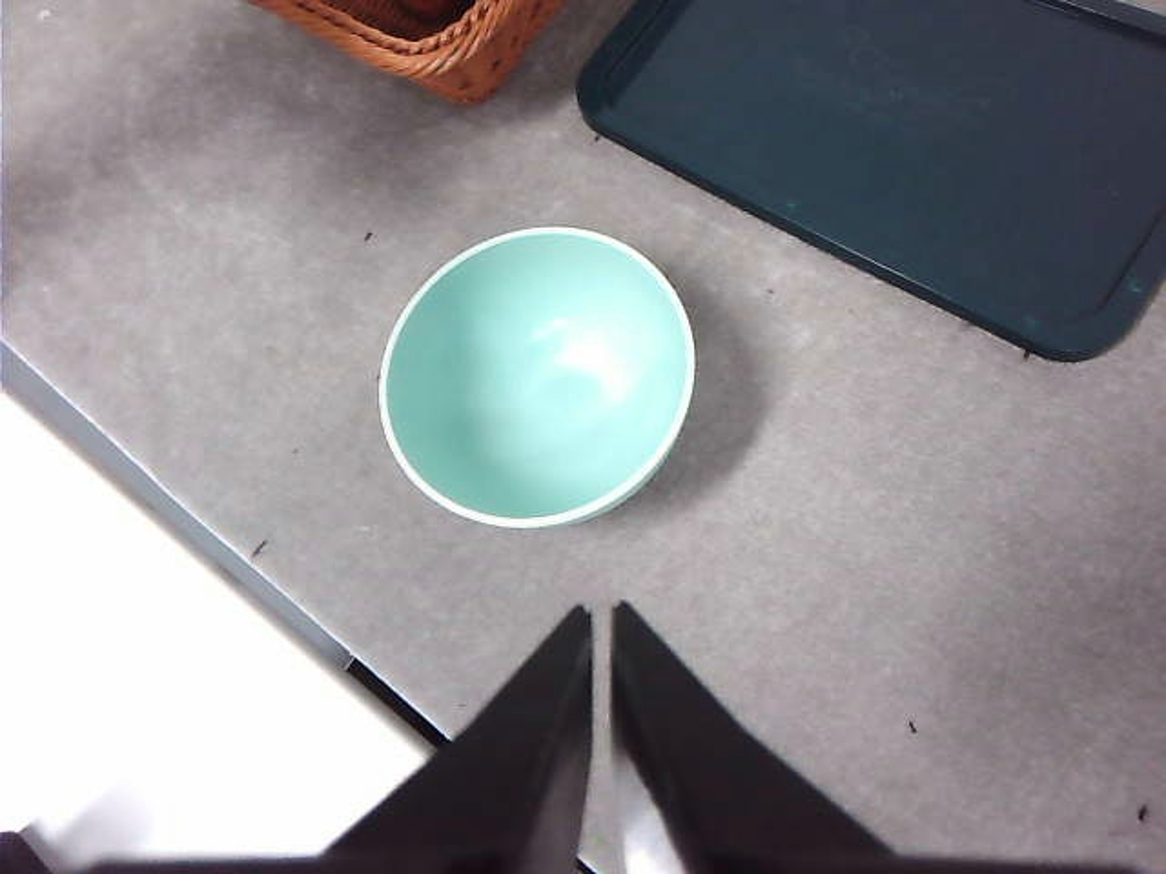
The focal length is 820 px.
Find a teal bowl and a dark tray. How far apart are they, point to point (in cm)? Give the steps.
Teal bowl: at (540, 365), depth ≈ 36.2 cm
Dark tray: at (970, 146), depth ≈ 35.6 cm
Difference in the image plane ≈ 20.8 cm
Depth difference = 36.2 − 35.6 = 0.6 cm
Total distance = √(difference in the image plane² + depth difference²) = √(20.8² + 0.6²) = 20.8 cm
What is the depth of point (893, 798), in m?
0.286
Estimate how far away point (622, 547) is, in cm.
33.4
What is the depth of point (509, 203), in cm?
40.0
